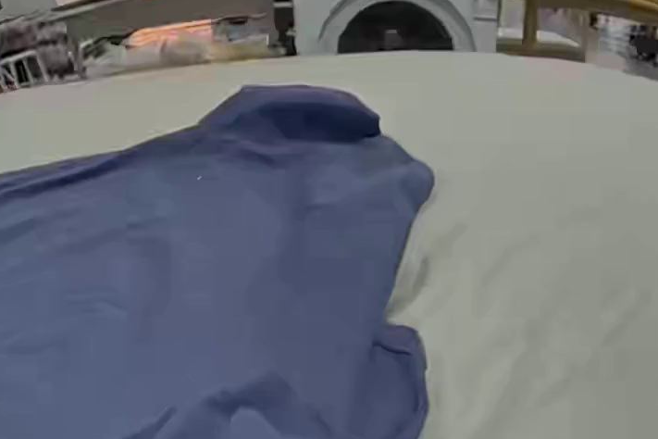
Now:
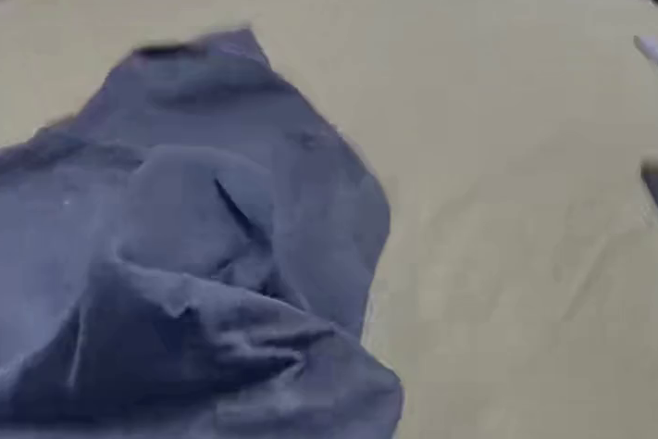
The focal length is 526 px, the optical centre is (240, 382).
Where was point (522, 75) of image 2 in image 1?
[568, 151]
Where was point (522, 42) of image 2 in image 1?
[569, 123]
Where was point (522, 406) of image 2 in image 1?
[565, 420]
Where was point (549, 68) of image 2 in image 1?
[594, 145]
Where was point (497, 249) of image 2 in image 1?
[541, 292]
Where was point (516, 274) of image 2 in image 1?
[559, 312]
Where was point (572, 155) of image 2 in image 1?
[613, 216]
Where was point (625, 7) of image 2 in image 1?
out of view
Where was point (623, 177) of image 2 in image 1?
out of view
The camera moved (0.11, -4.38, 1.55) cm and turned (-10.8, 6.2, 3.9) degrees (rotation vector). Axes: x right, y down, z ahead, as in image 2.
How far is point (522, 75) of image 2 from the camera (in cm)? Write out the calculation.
Same point in image 1: (568, 151)
Lens distortion: too large to triangulate
Depth ≈ 39.3 cm
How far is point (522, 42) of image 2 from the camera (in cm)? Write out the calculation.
Same point in image 1: (569, 123)
Lens distortion: too large to triangulate
Depth ≈ 44.6 cm
